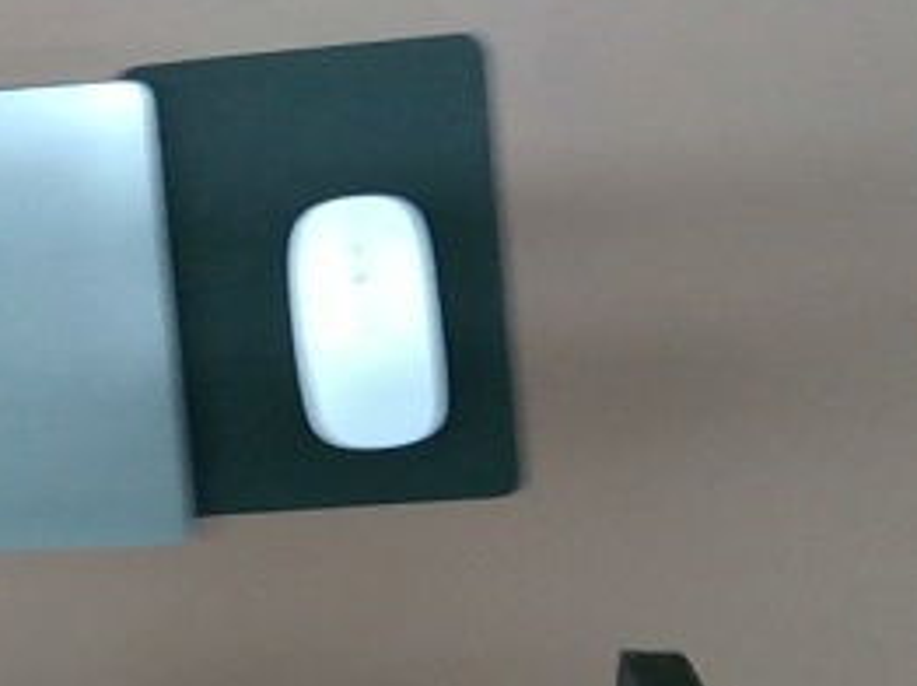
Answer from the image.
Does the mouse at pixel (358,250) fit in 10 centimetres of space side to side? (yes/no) Yes.
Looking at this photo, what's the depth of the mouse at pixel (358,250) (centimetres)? 59.3 centimetres.
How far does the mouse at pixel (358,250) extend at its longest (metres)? 0.114 metres.
